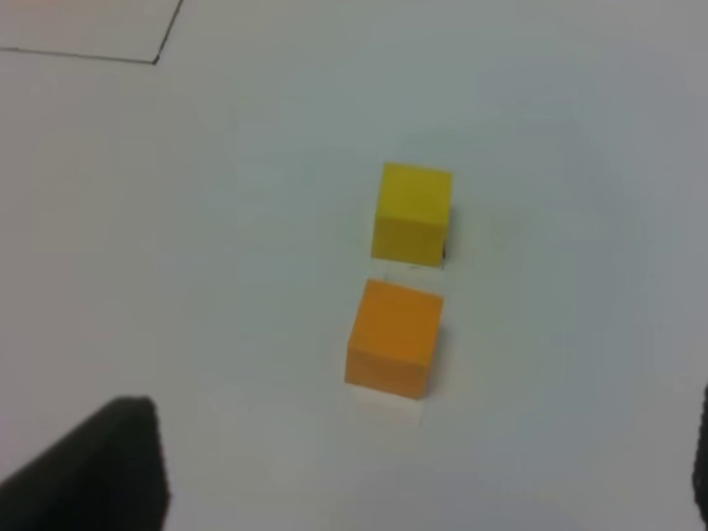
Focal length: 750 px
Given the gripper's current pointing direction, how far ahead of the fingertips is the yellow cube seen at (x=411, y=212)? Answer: 28.4 cm or so.
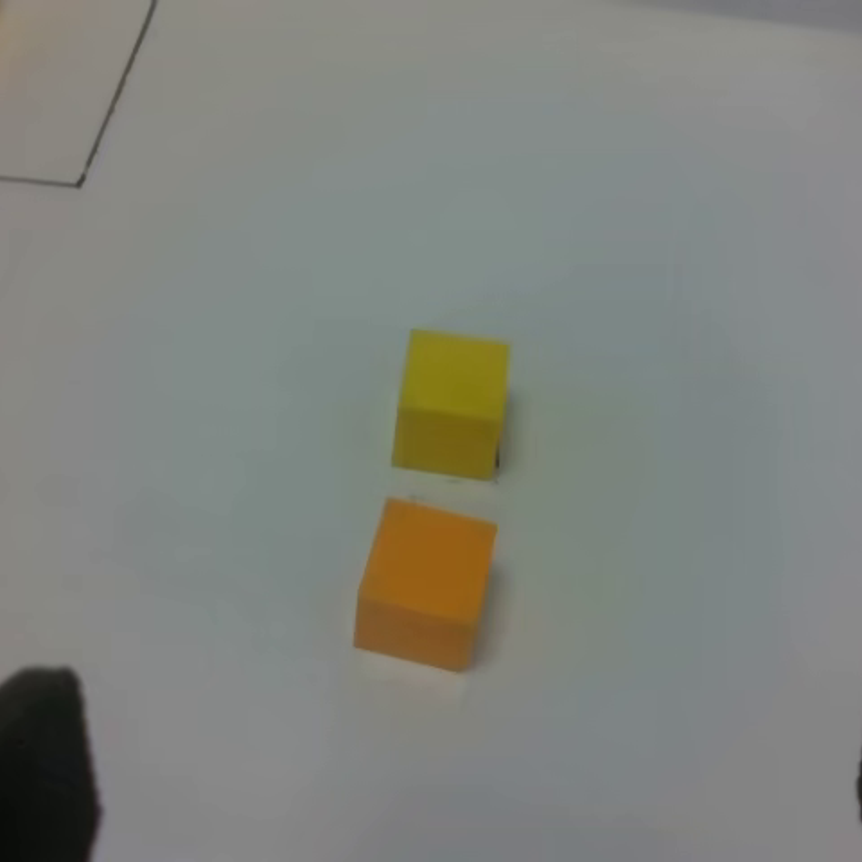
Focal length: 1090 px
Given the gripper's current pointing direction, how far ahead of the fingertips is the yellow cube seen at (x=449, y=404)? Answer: 28.2 cm or so.
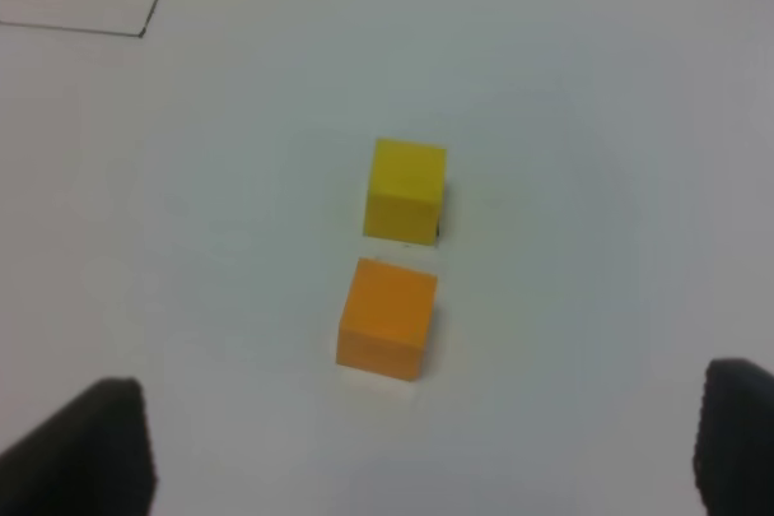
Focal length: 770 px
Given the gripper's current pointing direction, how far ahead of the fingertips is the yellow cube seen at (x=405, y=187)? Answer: 28.5 cm or so.
